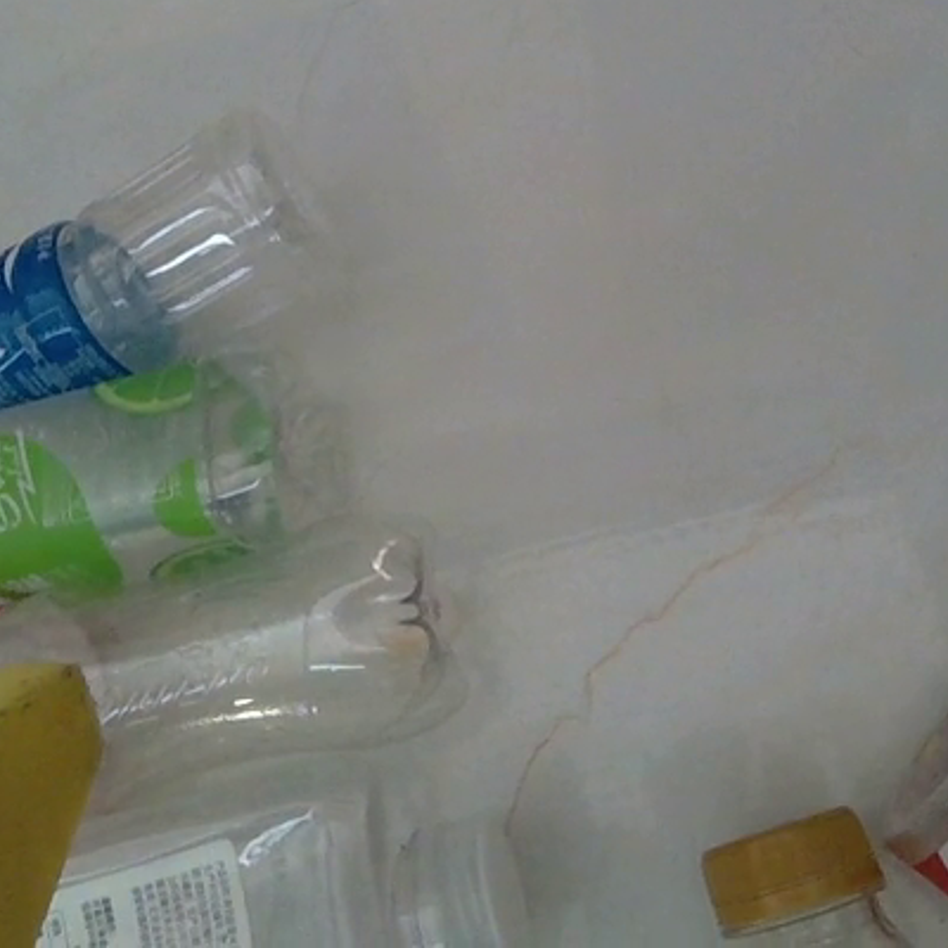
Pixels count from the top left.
With the blue-labelled bottle located at (50,323) as the reference, the gold-capped bottle located at (795,878) lies to the right in the picture.
Toward the gold-capped bottle located at (795,878), the blue-labelled bottle located at (50,323) must move in the image in this vertical direction: down.
